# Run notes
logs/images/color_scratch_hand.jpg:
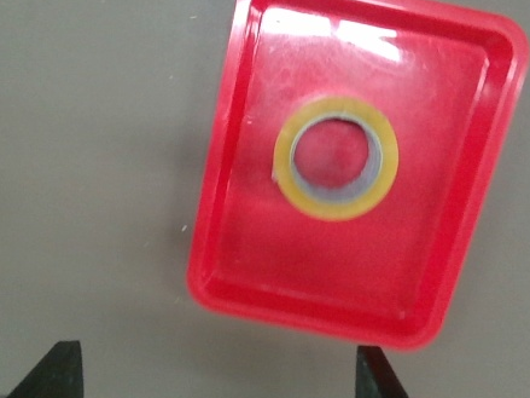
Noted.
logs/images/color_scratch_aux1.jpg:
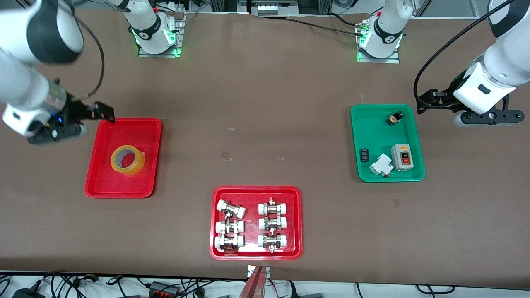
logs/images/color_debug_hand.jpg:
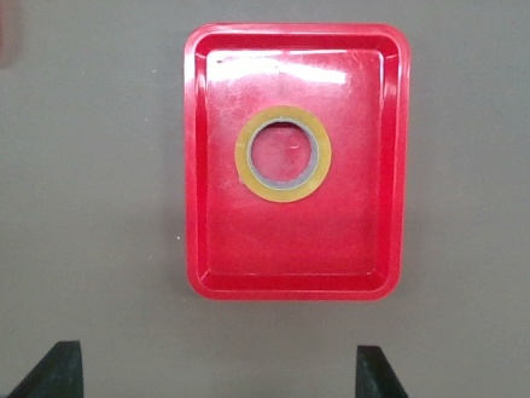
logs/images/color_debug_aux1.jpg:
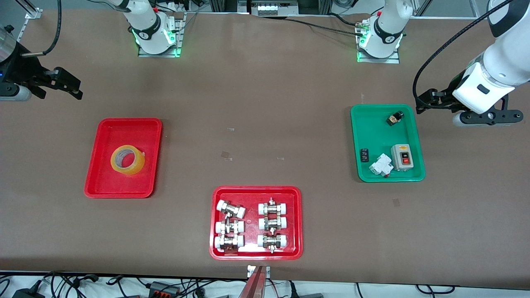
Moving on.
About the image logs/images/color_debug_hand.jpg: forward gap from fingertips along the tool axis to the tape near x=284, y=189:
414 mm
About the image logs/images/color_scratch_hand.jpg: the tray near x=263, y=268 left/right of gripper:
right
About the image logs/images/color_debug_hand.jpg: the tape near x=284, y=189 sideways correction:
right by 52 mm
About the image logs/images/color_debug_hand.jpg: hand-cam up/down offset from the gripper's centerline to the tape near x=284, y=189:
up by 8 mm
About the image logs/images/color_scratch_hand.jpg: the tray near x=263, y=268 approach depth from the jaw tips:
325 mm
